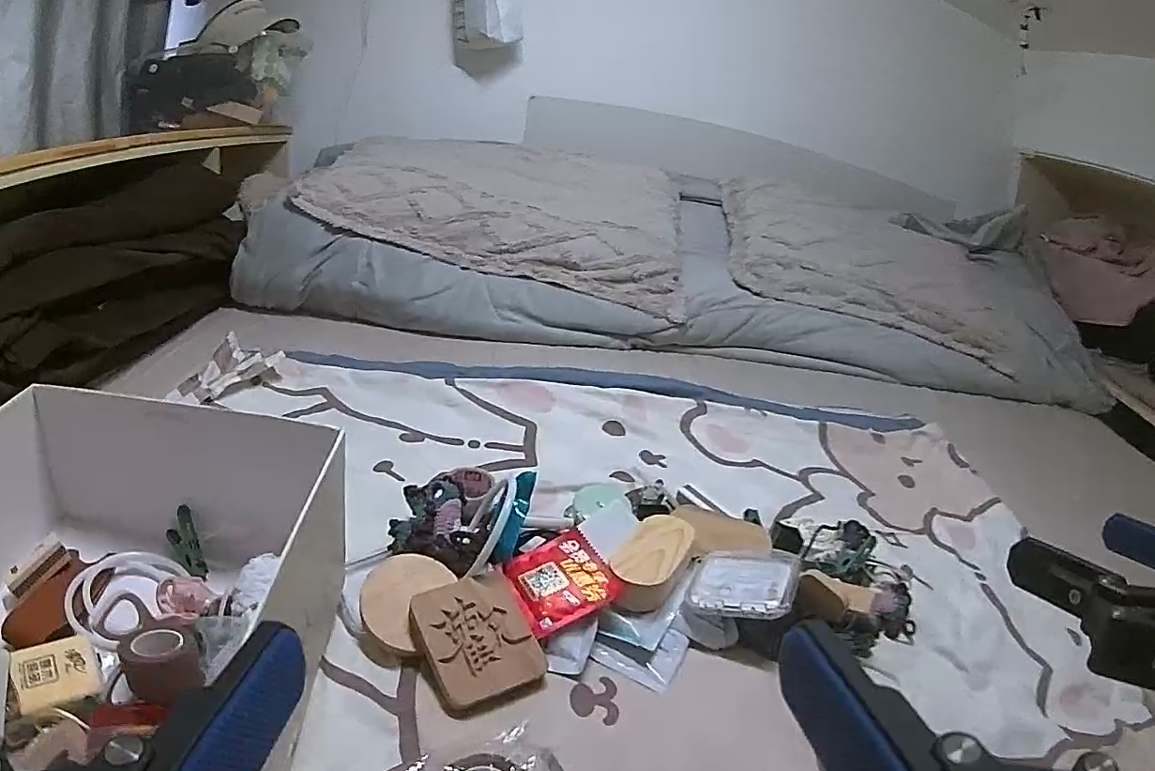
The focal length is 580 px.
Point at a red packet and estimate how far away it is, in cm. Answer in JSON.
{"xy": [564, 583], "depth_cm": 36.1}
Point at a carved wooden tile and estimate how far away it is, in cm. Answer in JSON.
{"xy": [477, 641], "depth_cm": 32.5}
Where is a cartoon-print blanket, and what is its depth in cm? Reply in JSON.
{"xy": [729, 759], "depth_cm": 27.9}
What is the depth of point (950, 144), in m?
1.060
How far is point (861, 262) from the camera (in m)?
0.927
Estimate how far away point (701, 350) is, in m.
0.926
